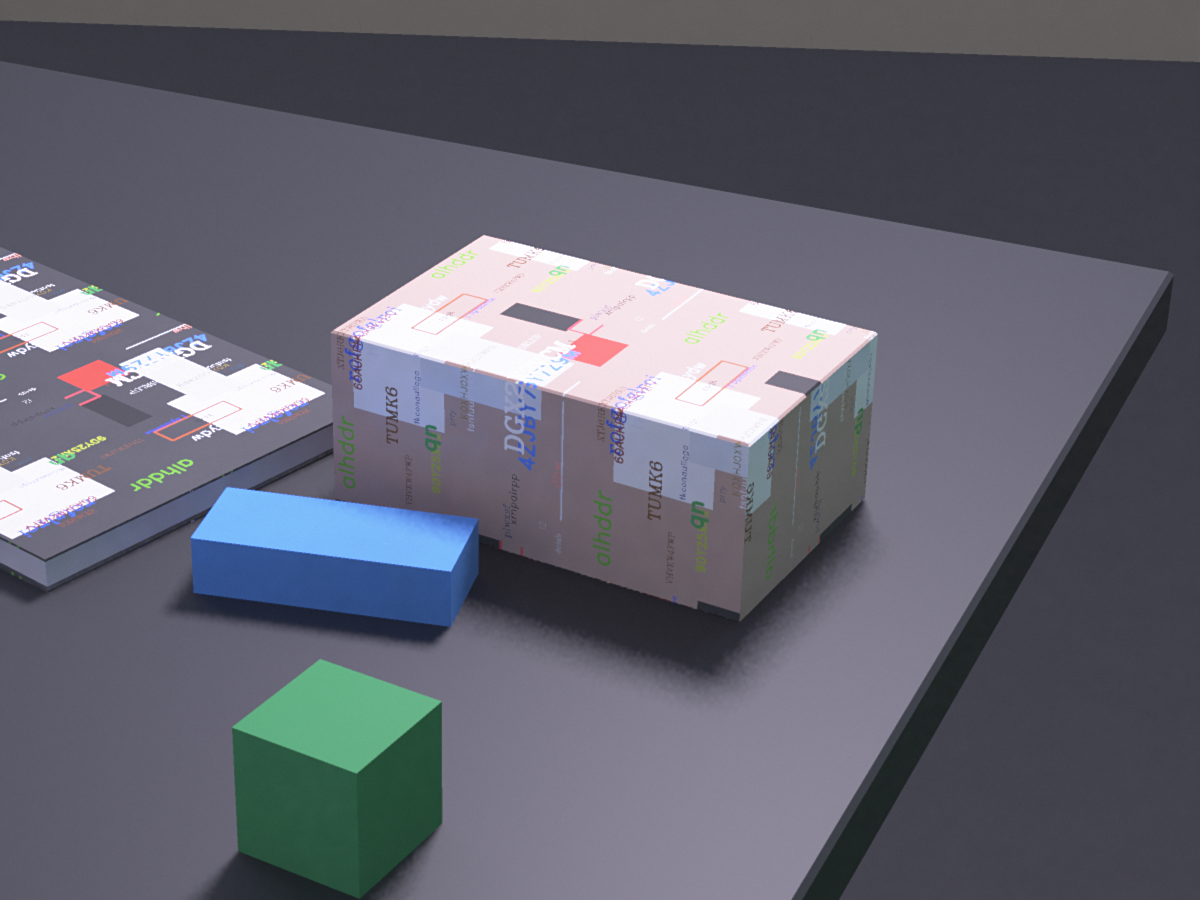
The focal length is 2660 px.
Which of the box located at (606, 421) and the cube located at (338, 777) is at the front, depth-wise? the cube
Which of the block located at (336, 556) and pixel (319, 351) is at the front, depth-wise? the block located at (336, 556)
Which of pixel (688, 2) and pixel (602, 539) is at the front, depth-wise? pixel (602, 539)
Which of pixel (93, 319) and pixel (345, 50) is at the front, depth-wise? pixel (93, 319)
